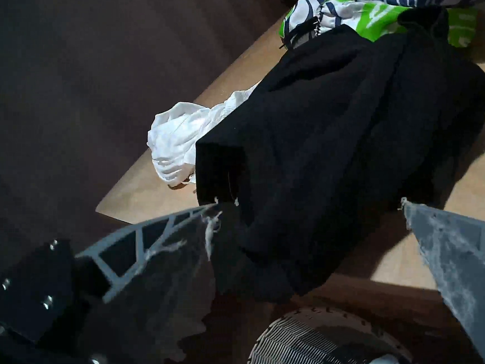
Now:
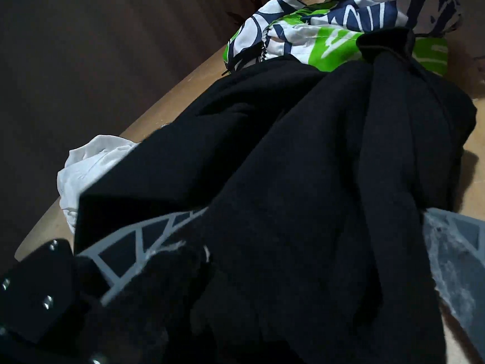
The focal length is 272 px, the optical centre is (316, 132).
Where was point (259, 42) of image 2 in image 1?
[312, 18]
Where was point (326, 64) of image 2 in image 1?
[370, 33]
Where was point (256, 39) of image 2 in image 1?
[308, 16]
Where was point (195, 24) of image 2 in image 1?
[243, 5]
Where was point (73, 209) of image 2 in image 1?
[165, 158]
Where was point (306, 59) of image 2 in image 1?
[354, 29]
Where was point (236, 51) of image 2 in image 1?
[291, 27]
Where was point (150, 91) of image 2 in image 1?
[206, 70]
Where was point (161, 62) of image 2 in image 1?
[215, 42]
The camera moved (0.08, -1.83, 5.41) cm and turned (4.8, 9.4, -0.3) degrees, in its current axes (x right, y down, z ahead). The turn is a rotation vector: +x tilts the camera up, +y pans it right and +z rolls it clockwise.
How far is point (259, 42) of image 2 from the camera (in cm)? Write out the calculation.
In image 1: (312, 18)
Lens distortion: small
Corrected for the turn = (312, 18) rotated by (-4.8, -9.4, 0.3) degrees = (268, 42)
Disparity in x = 268 - 259 = 9 px, too small to triangulate
Depth ~ 29.5 cm
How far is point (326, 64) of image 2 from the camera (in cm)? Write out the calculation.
In image 1: (370, 33)
Lens distortion: small
Corrected for the turn = (370, 33) rotated by (-4.8, -9.4, 0.3) degrees = (324, 60)
Disparity in y = 60 - 64 = -4 px, too small to triangulate
Depth ~ 19.0 cm
